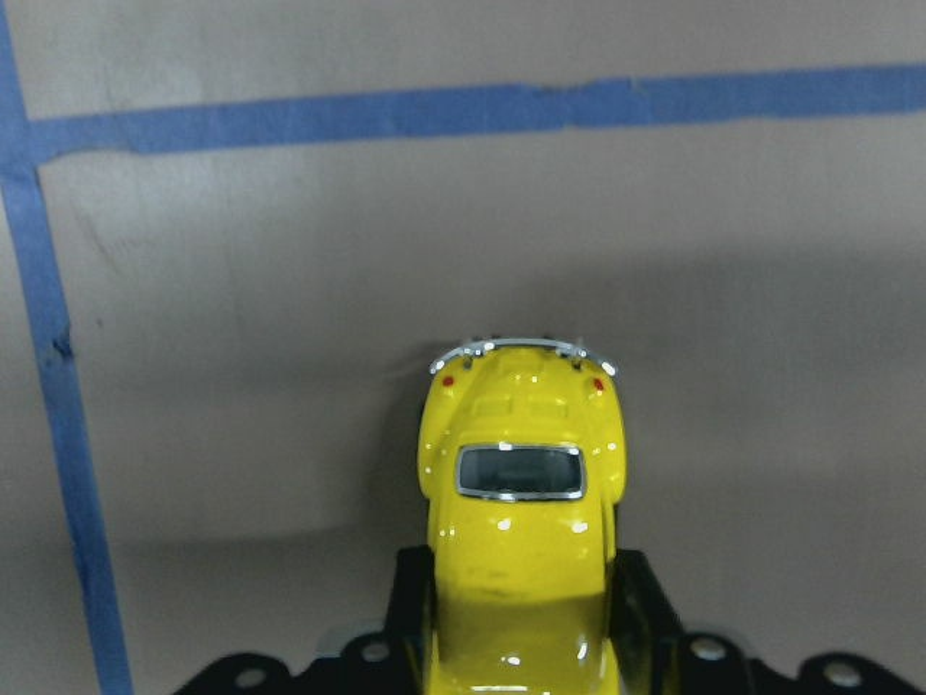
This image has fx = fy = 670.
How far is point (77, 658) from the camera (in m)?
0.192
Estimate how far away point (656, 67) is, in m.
0.148
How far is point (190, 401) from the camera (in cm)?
17.3
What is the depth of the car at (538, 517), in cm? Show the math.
True size ≈ 3.8 cm
Endpoints: (427, 517), (614, 517)
Apparent size = 614 - 427 = 187 px
Depth = focal length * true size / apparent size = 670 * 3.8 / 187 = 13.6 cm
